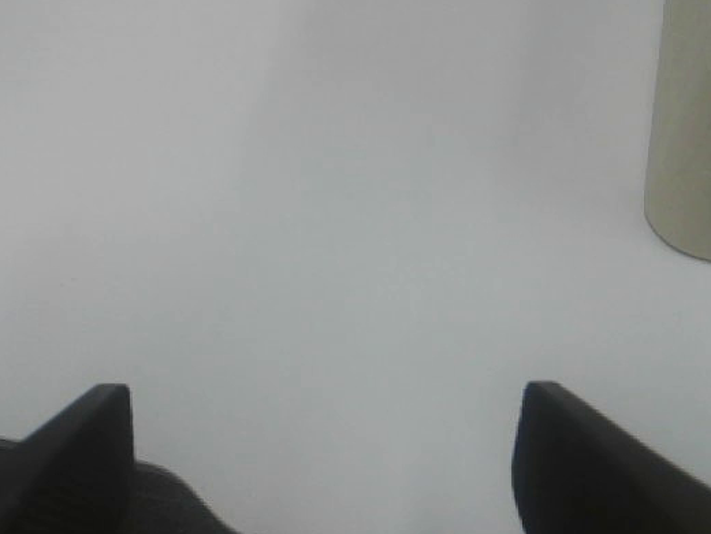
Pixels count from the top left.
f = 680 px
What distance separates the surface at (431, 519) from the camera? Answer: roughly 12.9 inches
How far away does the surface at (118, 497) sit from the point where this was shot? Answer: roughly 4.3 inches
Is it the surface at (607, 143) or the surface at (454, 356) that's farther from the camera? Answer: the surface at (607, 143)
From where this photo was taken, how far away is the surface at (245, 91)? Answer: roughly 18.9 inches
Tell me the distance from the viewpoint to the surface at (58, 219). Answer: roughly 16.4 inches
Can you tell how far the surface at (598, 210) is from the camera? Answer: roughly 16.8 inches
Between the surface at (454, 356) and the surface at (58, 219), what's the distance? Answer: roughly 10.0 inches
